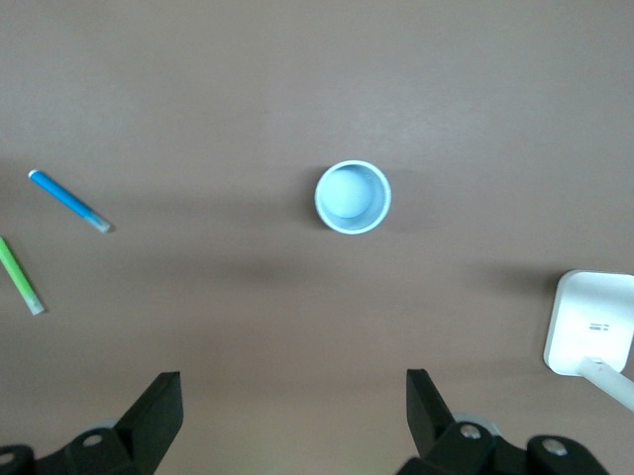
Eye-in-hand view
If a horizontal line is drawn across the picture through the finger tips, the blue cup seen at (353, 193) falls above it.
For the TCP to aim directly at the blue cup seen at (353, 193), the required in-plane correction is 2.5 inches right and 3.1 inches up.
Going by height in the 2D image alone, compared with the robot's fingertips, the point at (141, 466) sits lower.
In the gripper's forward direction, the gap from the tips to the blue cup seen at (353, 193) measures 15.8 inches.
